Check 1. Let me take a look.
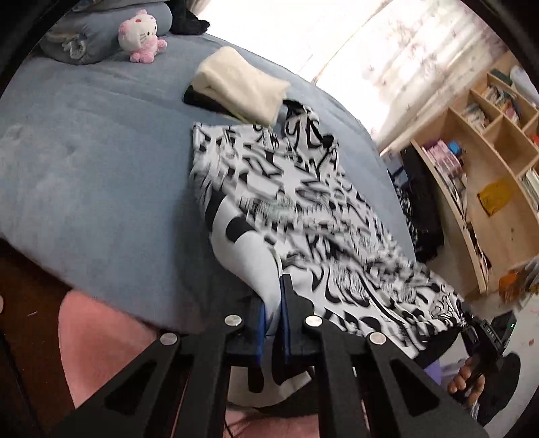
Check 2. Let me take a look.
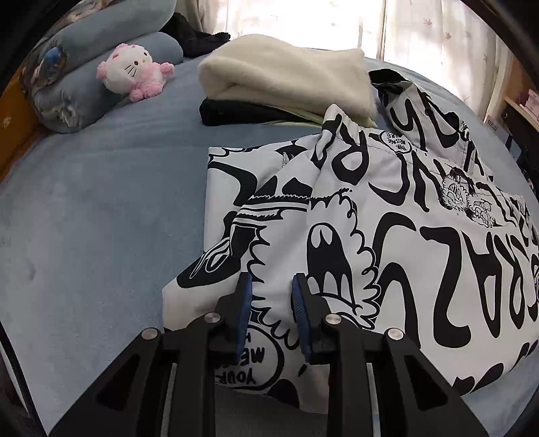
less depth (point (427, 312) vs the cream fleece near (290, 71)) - point (427, 312)
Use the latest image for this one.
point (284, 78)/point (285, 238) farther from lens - point (284, 78)
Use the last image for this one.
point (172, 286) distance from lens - 5 inches
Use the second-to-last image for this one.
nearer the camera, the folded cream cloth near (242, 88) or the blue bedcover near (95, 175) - the blue bedcover
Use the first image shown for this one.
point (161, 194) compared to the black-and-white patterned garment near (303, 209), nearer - point (161, 194)
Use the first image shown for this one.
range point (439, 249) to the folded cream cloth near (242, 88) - 59 inches
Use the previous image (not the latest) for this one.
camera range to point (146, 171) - 11 inches
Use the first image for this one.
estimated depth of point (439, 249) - 43 inches
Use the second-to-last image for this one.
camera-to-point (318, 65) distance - 42 inches
